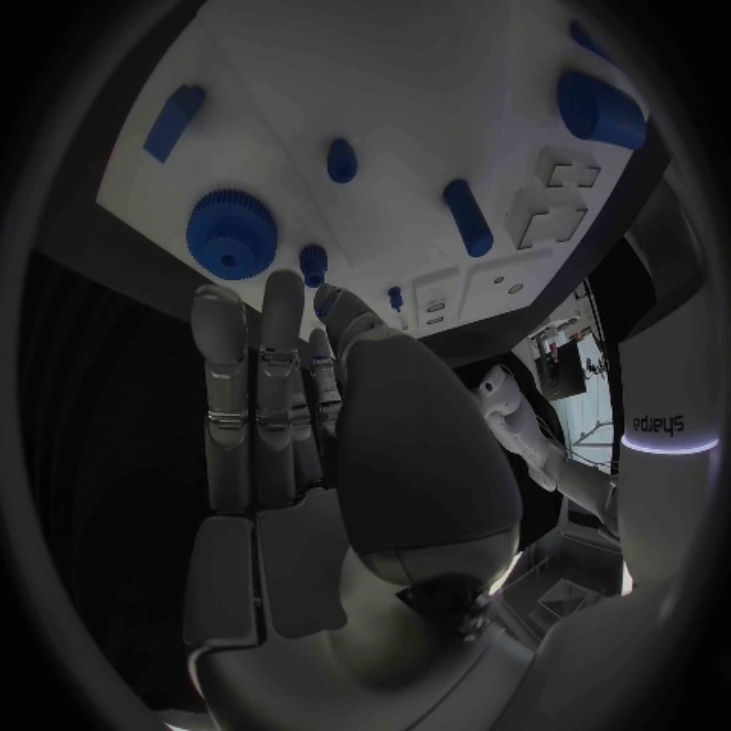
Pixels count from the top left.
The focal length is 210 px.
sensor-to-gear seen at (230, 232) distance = 94 mm.
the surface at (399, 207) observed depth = 110 mm.
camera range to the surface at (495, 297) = 249 mm.
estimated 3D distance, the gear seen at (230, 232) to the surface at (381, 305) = 177 mm.
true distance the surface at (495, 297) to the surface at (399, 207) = 219 mm.
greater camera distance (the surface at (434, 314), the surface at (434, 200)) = The surface at (434, 314).
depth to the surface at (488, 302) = 261 mm.
